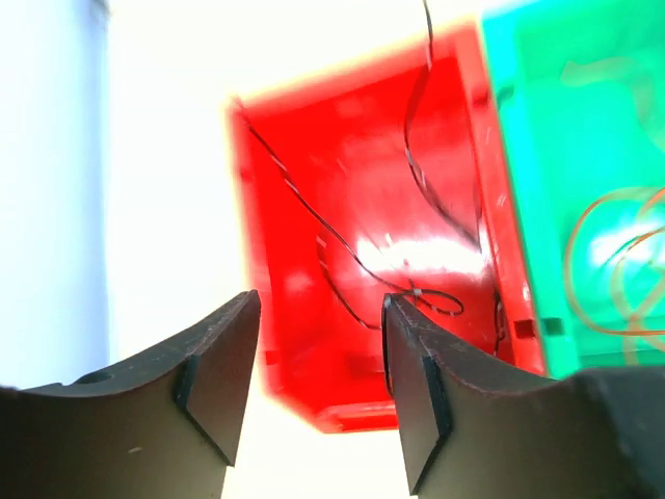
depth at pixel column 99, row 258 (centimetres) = 37.3
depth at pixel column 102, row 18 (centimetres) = 37.5
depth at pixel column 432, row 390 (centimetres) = 7.9
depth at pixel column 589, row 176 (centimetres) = 22.1
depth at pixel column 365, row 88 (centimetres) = 21.2
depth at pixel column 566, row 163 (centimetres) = 22.5
